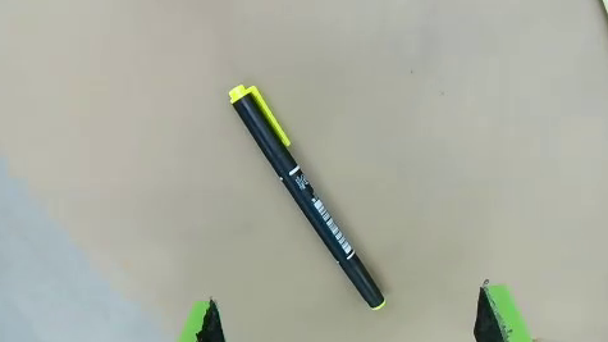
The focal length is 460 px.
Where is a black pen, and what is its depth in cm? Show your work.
Pixel: (248, 103)
Edges: (238, 86), (377, 309)
Span in the image = sqrt((377 - 238)^2 + (309 - 86)^2) = 263 px
Actual span: about 13.3 cm
Depth = focal length * actual span / span in the image = 460 * 13.3 / 263 = 23.3 cm
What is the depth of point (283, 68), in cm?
21.5
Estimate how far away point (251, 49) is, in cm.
21.4
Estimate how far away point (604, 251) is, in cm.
23.3
